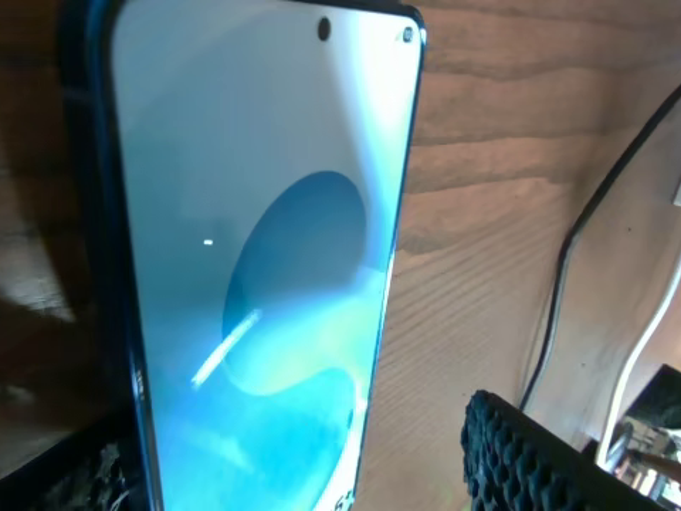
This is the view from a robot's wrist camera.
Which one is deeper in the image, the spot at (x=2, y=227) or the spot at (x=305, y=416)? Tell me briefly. The spot at (x=305, y=416), it's more distant.
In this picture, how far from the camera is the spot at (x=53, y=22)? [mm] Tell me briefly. Maybe 59 mm.
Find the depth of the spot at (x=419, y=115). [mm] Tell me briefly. The depth is 121 mm.
